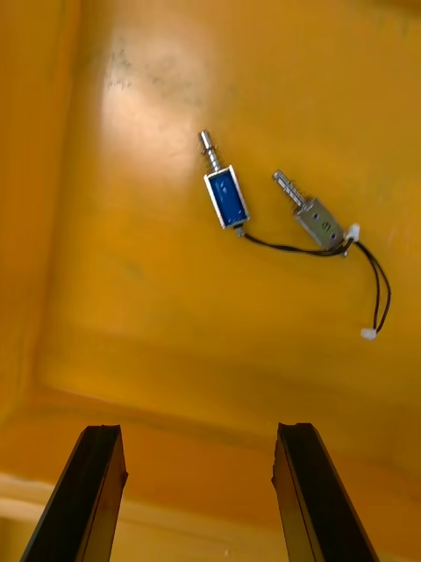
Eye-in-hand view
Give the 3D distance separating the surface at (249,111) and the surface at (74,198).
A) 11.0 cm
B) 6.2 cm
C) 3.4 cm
A)
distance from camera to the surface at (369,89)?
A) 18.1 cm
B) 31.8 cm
A)
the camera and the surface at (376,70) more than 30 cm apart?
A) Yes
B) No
B)
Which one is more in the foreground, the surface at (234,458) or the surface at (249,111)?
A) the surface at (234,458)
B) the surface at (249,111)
B)
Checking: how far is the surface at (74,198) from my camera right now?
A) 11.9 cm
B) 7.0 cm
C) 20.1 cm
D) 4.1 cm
C)
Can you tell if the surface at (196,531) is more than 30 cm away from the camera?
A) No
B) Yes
A)
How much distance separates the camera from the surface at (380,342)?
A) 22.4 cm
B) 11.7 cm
A)
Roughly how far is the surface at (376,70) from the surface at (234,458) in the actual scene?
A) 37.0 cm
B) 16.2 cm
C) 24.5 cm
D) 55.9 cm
C)
